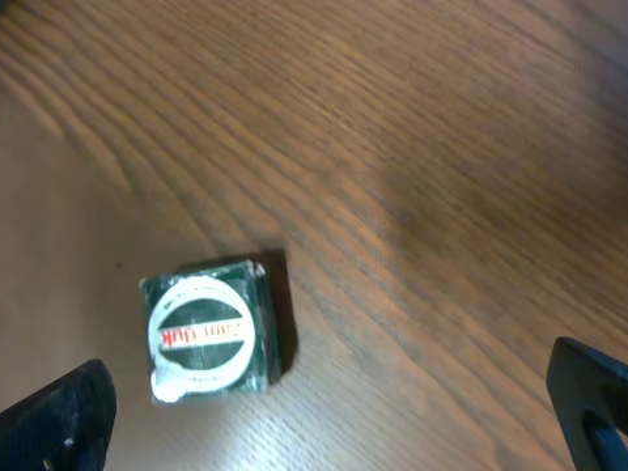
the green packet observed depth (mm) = 205
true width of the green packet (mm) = 63
